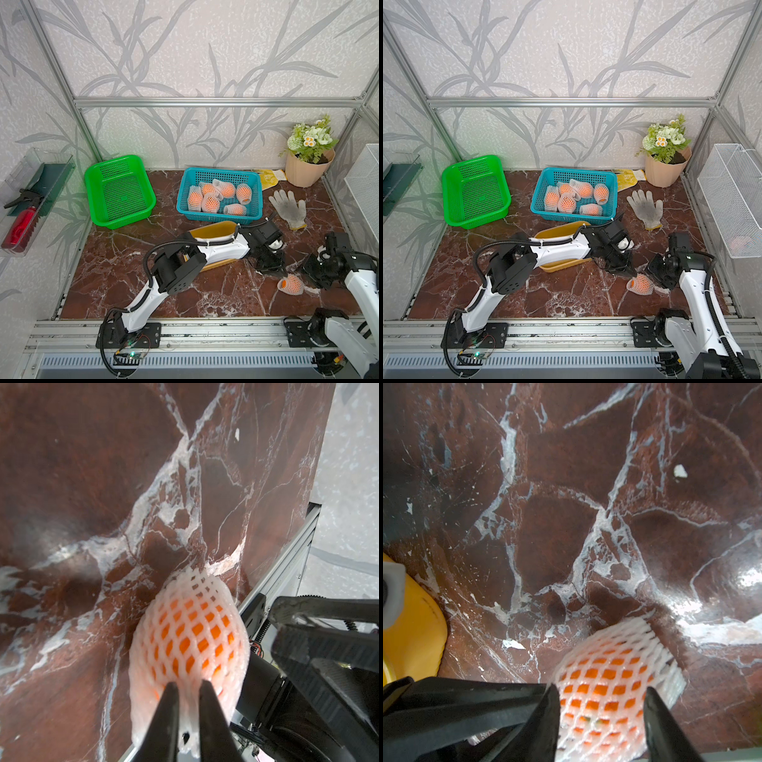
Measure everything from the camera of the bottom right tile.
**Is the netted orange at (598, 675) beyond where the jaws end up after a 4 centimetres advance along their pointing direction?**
No.

